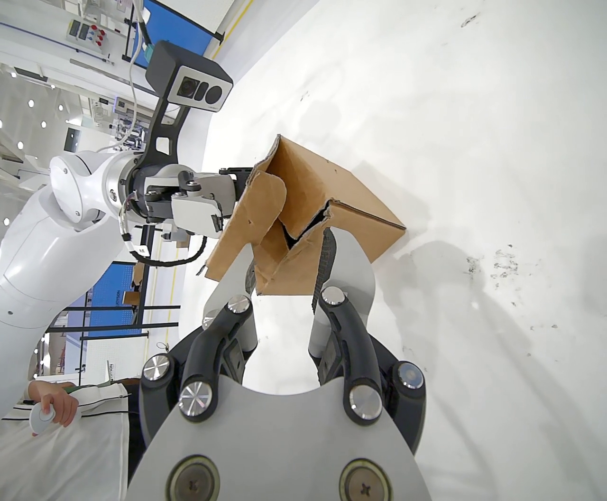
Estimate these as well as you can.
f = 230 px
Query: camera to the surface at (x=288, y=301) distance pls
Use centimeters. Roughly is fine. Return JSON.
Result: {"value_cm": 26}
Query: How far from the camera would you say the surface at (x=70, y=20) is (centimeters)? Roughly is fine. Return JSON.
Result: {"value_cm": 258}
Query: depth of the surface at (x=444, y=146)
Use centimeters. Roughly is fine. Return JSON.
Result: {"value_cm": 14}
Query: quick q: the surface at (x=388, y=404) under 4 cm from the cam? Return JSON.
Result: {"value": false}
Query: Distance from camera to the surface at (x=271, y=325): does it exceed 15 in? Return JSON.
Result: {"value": false}
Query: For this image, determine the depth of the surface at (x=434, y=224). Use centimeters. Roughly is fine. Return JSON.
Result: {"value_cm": 14}
